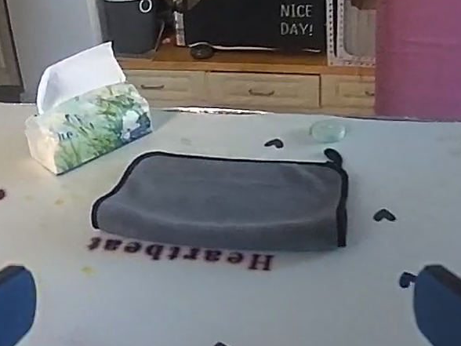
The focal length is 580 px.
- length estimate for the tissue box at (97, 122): 185 millimeters
